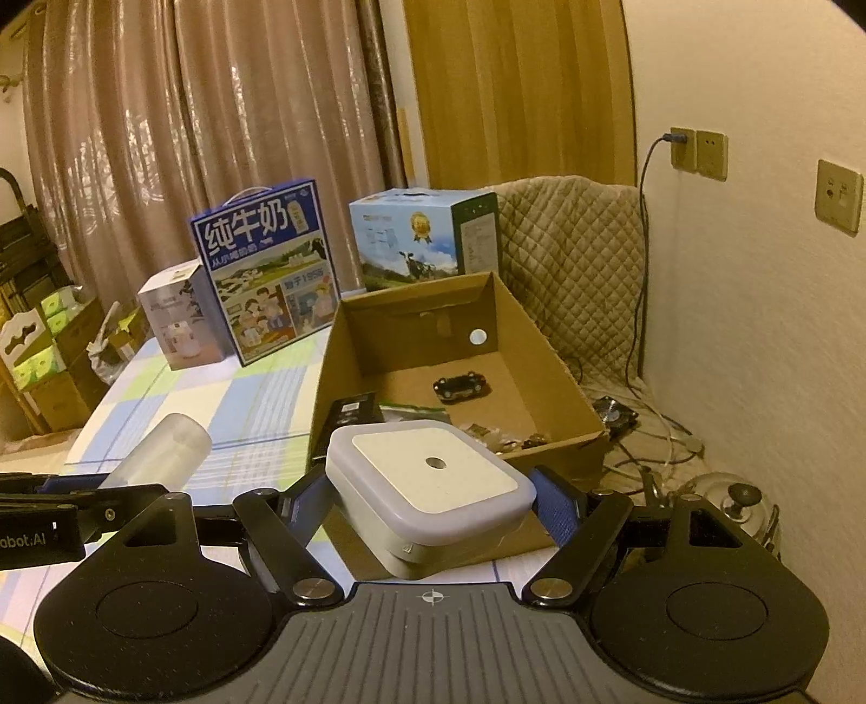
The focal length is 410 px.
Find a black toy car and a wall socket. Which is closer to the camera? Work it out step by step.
Black toy car: at (460, 386), depth ≈ 51.0 cm
Wall socket: at (681, 149), depth ≈ 60.0 cm
Comparison: 51.0 < 60.0
Closer to the camera: black toy car
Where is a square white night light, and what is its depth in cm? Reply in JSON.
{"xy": [433, 482], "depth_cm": 11.3}
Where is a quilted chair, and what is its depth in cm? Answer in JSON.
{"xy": [573, 260], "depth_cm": 82.9}
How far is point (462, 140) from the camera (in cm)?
72.4
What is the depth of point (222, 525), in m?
0.080
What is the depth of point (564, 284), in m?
0.852
